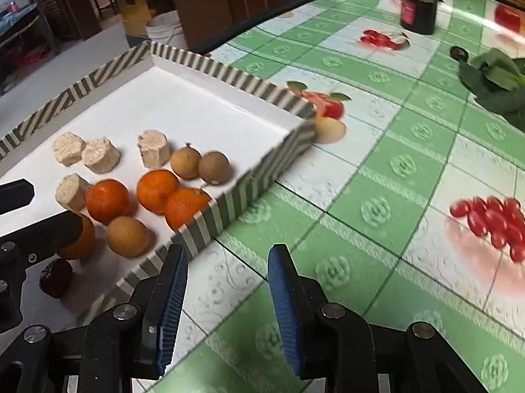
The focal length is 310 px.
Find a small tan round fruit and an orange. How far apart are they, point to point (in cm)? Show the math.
Small tan round fruit: at (128, 237), depth ≈ 17.9 cm
Orange: at (158, 183), depth ≈ 19.9 cm
Difference in the image plane ≈ 3.6 cm
Depth difference = 19.9 − 17.9 = 2.0 cm
Distance = √(difference in the image plane² + depth difference²) = √(3.6² + 2.0²) = 4.1 cm
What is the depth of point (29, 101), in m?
2.338
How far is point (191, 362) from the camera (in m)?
0.142
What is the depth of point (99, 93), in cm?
31.5
